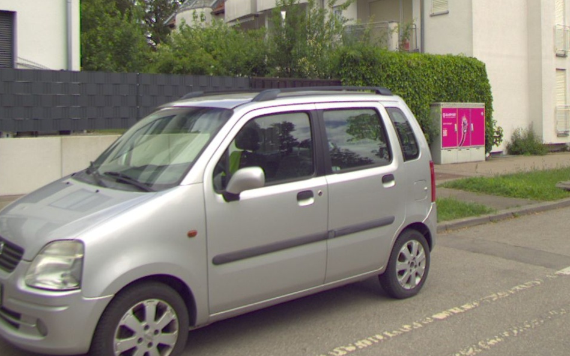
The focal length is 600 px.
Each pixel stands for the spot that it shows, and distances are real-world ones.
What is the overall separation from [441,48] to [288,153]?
1529cm

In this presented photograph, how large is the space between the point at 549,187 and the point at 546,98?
10.5 meters

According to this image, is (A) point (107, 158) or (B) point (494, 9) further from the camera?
(B) point (494, 9)

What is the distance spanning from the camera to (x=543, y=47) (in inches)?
757

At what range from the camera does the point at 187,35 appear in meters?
20.6

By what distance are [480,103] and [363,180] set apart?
43.1 ft

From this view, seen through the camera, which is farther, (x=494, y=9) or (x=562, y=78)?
(x=562, y=78)

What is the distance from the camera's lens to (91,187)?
12.6 feet

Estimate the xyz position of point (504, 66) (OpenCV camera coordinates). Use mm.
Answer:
(7110, -3444, 18731)

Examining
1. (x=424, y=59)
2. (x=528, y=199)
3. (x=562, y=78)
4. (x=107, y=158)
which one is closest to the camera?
(x=107, y=158)

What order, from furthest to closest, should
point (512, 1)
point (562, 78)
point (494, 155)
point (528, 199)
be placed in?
1. point (562, 78)
2. point (512, 1)
3. point (494, 155)
4. point (528, 199)

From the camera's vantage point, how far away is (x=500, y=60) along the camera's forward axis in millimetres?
18600

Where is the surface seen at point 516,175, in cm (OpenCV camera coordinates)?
(472, -5, 1203)

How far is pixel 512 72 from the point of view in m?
19.0

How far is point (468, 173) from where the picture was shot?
13.1 meters

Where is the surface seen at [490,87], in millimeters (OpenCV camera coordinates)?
(6170, -2610, 17418)

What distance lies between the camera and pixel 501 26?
18.5 metres

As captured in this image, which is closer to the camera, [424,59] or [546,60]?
[424,59]

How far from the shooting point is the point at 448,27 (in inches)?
726

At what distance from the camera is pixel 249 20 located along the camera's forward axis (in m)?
27.7

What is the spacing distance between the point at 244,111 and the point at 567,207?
7.27m

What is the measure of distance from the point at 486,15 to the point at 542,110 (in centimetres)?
386

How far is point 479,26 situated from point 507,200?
10.1 m
